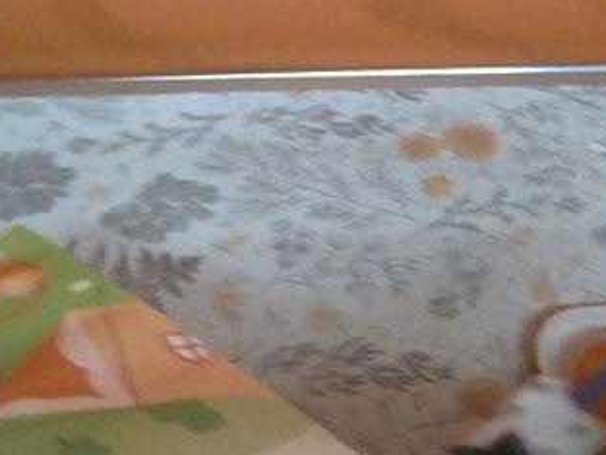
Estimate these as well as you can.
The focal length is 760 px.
Q: What is the distance between the camera and pixel [514, 430]? A rough figure will do.
A: 7 inches
Q: How do pixel [150, 184] and pixel [401, 335] compare, which is closer to the camera?
A: pixel [401, 335]
Q: what is the distance from camera to pixel [6, 78] minus the distance to pixel [364, 380]
A rough figure will do.
A: 7 inches
Q: Which is the more faraway one, pixel [90, 190] or pixel [351, 438]?
A: pixel [90, 190]
Q: How far is it from pixel [401, 335] over to pixel [90, 190]? A rough figure will do.
A: 9 inches
Q: Using depth, how far is pixel [364, 380] from pixel [150, 184]? A rough figure will do.
A: 8 inches
